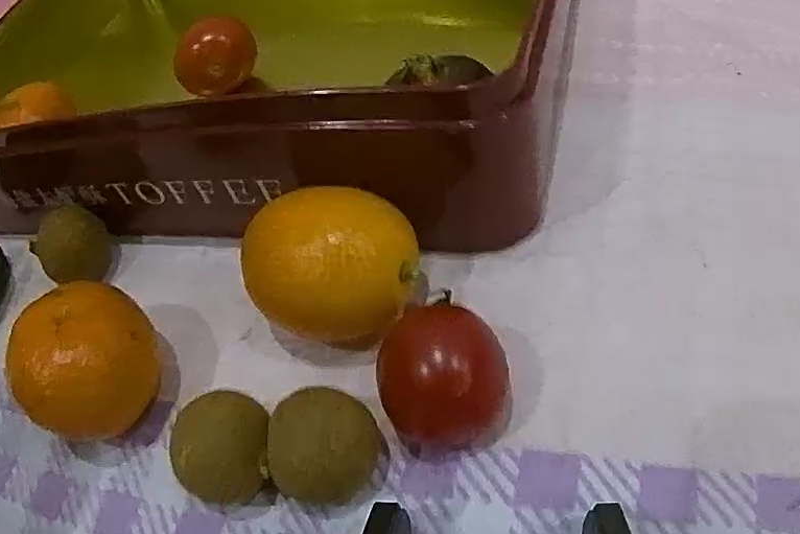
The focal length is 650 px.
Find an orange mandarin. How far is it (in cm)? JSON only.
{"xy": [29, 105], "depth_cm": 17.8}
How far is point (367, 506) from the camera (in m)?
0.133
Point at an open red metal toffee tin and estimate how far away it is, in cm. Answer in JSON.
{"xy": [395, 162], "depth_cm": 13.6}
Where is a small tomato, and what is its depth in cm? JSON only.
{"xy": [214, 54], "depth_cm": 18.6}
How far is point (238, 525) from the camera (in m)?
0.134
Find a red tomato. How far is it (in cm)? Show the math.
Location: (442, 373)
Edge pixels: (420, 305), (465, 449)
Size in the image = sqrt((465 - 420)^2 + (449 - 305)^2) = 151 px
True size ≈ 3.0 cm
Distance from the camera = focal length * true size / size in the image = 650 * 3.0 / 151 = 12.9 cm
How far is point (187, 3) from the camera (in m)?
0.251
